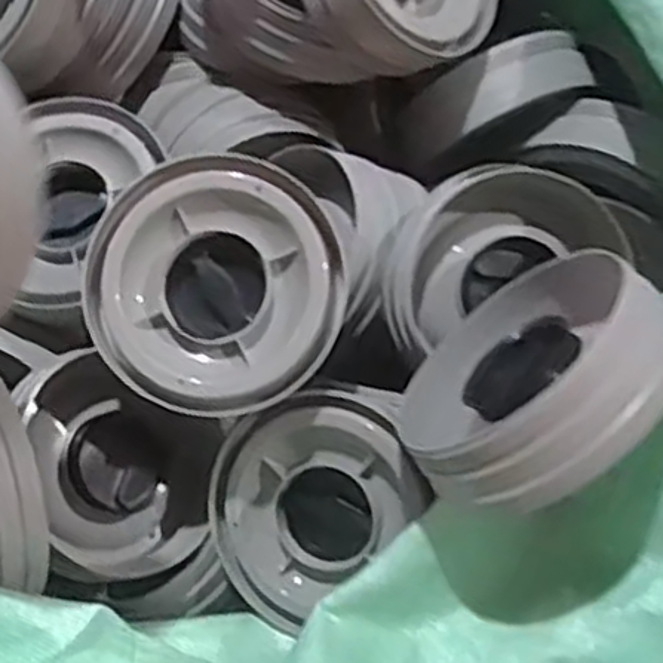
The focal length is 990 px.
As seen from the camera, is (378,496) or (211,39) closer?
(378,496)

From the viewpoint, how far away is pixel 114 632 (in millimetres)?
511

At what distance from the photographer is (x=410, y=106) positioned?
2.633ft

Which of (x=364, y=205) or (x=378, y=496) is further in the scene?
(x=364, y=205)

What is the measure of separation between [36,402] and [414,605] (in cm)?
28.2

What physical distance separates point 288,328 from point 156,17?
0.323 metres

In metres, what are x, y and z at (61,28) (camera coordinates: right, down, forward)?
(-0.205, -0.228, 0.751)

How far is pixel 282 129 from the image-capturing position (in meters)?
0.746

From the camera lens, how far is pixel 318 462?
0.634 m

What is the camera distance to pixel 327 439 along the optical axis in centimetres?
62.6

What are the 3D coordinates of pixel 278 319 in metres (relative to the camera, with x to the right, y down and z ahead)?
(-0.033, -0.007, 0.609)

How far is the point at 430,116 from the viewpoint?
0.785m

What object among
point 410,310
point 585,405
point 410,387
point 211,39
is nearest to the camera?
point 585,405

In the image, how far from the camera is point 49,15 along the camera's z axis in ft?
2.416

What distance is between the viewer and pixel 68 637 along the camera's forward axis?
0.531m

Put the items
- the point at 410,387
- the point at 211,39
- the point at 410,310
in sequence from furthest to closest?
the point at 211,39 > the point at 410,310 > the point at 410,387

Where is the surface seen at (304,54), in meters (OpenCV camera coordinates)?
(-0.020, -0.193, 0.712)

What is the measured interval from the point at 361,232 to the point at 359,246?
1.0cm

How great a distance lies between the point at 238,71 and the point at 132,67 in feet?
0.296

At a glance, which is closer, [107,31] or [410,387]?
[410,387]

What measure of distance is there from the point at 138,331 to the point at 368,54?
0.826ft

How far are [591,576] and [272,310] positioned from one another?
245 mm

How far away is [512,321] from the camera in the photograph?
604 mm
